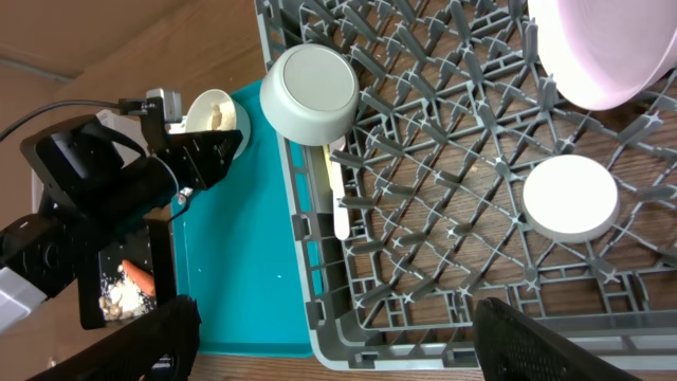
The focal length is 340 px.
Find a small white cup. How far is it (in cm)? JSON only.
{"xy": [309, 86], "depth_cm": 37.1}
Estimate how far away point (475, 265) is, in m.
0.37
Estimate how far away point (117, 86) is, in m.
0.77
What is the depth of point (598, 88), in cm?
26.9
